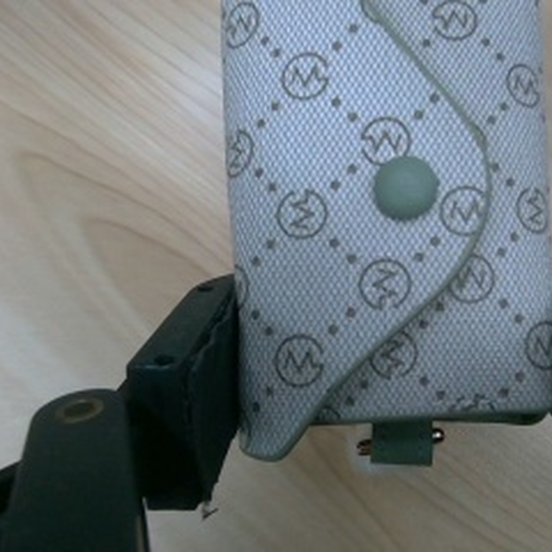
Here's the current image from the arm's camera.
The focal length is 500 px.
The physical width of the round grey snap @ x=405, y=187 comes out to 1.0 cm.
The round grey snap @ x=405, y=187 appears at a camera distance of 8.1 cm.
